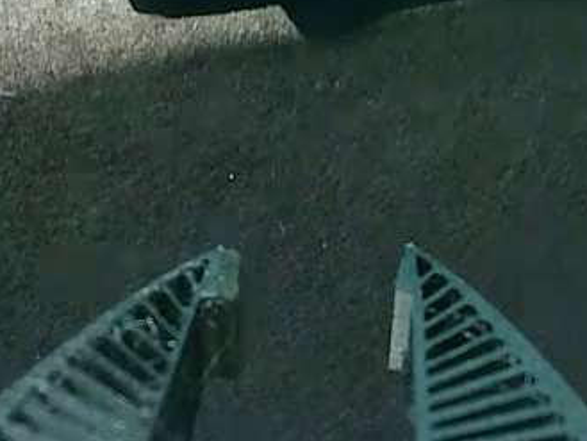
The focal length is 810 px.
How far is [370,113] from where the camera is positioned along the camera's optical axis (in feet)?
0.794

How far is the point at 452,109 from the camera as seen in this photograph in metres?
0.243

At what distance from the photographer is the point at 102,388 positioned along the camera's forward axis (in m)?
0.101

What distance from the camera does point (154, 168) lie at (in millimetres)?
236

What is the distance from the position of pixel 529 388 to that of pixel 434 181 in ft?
0.467

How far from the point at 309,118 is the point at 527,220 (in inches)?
2.82

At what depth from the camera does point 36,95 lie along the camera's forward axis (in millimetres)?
230

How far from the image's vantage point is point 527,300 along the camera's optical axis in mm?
247

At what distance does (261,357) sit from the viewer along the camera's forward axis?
0.793 feet

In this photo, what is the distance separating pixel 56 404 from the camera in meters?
0.098

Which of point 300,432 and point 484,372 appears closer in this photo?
point 484,372

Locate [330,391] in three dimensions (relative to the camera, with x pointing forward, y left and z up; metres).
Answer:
(0.243, -0.011, -0.050)

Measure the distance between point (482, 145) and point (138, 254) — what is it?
0.352 ft

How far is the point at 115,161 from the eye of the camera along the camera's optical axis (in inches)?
9.22

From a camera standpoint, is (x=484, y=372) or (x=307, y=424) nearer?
(x=484, y=372)

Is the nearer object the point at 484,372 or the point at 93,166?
the point at 484,372

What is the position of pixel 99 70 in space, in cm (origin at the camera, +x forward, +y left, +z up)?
(23.2, 5.7, 4.4)

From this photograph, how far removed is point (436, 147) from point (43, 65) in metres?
0.118

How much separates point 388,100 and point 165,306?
0.449 feet

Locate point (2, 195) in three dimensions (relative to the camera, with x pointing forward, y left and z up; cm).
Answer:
(23.0, 8.4, 0.7)

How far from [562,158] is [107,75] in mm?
137
